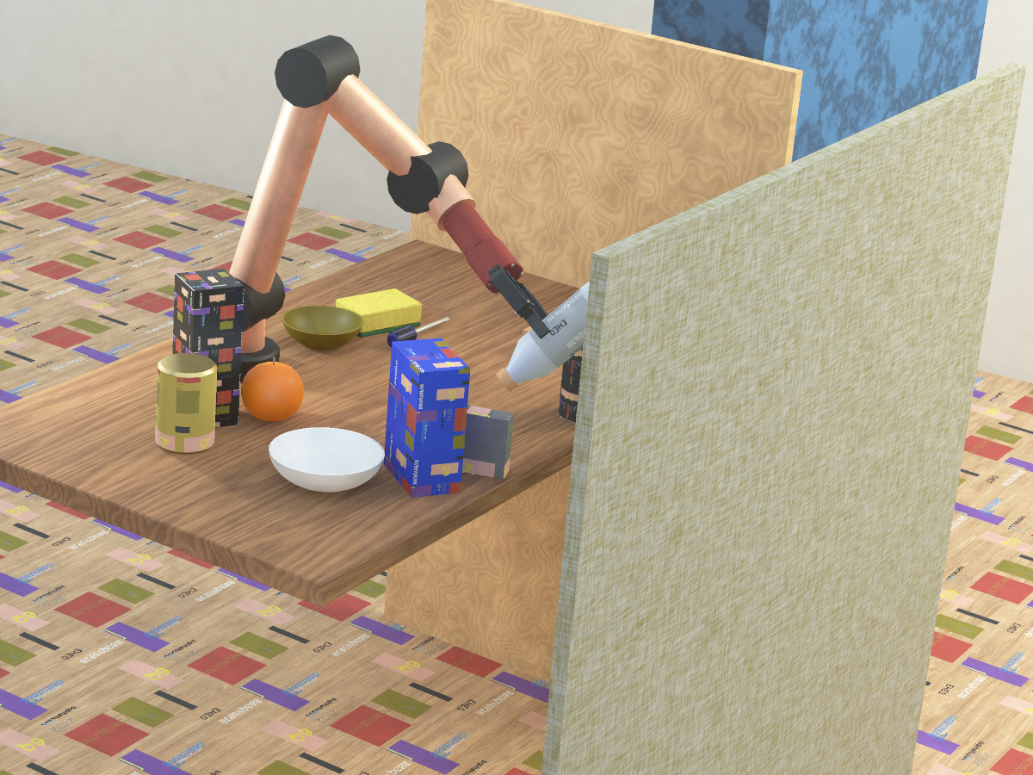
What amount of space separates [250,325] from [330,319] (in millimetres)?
236

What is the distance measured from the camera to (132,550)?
14.434 ft

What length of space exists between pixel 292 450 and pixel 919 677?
3.535ft

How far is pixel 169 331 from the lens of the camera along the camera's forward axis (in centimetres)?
535.5

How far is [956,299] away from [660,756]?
809 mm

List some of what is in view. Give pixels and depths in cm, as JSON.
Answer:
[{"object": "bowl", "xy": [322, 325], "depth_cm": 357.6}, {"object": "box", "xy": [426, 417], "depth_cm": 306.1}]

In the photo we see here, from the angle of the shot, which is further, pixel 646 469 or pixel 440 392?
pixel 440 392

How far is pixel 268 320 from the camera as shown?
360.6cm

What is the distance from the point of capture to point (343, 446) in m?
3.168

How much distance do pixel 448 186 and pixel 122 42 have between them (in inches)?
125.02

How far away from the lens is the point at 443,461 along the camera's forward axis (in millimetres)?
3094

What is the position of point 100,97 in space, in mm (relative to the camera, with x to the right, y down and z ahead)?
(-1047, -729, 6352)

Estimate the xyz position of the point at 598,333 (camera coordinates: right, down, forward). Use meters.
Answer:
(0.083, -0.054, 2.544)

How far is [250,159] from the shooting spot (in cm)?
620.9

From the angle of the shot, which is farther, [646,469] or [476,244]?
[476,244]

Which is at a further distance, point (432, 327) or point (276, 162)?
point (432, 327)

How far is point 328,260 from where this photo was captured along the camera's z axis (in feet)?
19.176

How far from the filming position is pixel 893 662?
140.49 inches
